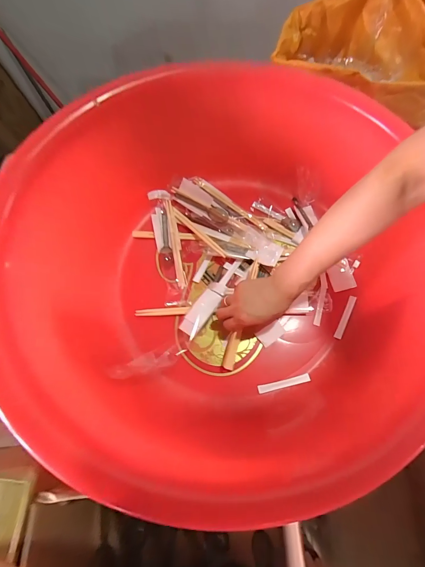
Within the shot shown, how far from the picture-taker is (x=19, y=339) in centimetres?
35.5

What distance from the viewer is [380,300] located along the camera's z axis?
43.2 cm

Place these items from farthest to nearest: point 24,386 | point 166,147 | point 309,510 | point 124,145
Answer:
point 166,147, point 124,145, point 24,386, point 309,510

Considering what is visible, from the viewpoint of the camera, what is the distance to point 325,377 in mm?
439

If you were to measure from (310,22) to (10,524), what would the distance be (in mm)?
1175

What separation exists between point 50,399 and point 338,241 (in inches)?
14.80

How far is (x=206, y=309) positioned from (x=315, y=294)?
0.685 feet

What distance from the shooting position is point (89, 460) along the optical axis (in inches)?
10.92

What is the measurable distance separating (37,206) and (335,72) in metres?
0.62

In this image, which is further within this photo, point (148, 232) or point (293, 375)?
point (148, 232)

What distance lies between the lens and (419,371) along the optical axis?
0.30 meters

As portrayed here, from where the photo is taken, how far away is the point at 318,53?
0.74 m

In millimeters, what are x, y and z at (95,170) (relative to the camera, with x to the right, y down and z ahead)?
(-195, -196, 501)

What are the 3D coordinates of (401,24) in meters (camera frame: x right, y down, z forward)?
(0.464, -0.634, 0.594)

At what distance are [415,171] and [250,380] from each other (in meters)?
0.38

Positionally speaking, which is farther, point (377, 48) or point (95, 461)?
point (377, 48)

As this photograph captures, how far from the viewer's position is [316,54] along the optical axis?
0.74 metres

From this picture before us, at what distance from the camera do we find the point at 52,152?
424mm

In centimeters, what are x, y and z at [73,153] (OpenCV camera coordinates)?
(-21.0, -20.3, 45.7)

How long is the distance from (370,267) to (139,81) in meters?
0.51

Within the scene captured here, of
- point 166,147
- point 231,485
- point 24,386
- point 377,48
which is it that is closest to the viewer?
point 231,485

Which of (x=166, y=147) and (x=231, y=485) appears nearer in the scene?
(x=231, y=485)

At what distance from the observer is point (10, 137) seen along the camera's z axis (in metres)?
1.41
